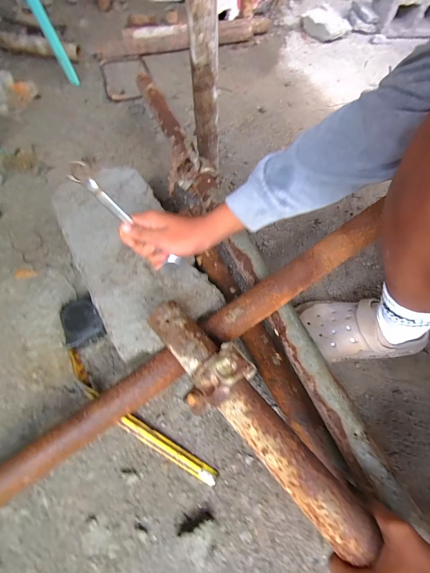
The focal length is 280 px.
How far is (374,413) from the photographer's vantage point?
0.48 meters

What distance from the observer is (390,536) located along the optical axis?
0.828 feet

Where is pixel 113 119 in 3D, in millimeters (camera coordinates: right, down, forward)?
(-306, -502, 839)

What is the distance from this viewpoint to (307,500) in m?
0.28

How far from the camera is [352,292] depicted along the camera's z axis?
582 mm

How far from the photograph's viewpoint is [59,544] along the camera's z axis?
1.323ft

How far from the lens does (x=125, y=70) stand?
3.114 ft

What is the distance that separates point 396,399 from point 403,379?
0.04m

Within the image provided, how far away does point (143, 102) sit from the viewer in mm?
873

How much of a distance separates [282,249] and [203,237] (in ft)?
1.03

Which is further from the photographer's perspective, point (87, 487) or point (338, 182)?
point (87, 487)

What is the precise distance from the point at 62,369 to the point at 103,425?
0.18 m

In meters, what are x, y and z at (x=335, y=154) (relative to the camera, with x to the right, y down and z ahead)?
(0.134, -0.146, 0.309)

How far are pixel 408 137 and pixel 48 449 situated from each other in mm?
551

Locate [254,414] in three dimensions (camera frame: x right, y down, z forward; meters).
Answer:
(0.043, 0.140, 0.306)

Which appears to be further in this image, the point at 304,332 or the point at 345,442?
the point at 304,332

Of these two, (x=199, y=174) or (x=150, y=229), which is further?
(x=199, y=174)

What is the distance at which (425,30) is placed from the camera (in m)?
1.13

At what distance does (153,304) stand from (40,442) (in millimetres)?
239

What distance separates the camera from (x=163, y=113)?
0.69 metres

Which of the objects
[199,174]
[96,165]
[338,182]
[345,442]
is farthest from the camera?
[96,165]

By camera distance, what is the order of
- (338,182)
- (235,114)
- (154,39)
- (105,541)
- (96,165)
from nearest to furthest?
(338,182) → (105,541) → (96,165) → (235,114) → (154,39)

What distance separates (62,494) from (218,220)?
18.89 inches
